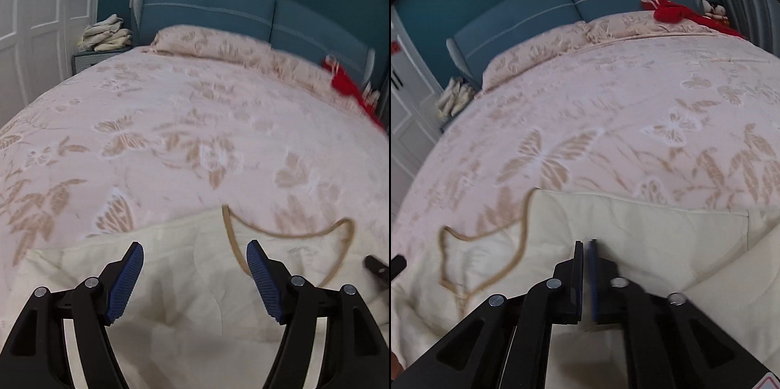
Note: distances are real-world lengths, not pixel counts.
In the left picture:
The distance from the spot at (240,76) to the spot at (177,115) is 48 centimetres.
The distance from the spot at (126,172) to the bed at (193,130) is 14 centimetres.
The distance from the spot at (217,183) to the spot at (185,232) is 8 centimetres.
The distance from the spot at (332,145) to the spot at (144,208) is 48 centimetres.
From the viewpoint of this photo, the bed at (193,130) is 31 centimetres away.
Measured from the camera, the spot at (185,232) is 19 centimetres away.
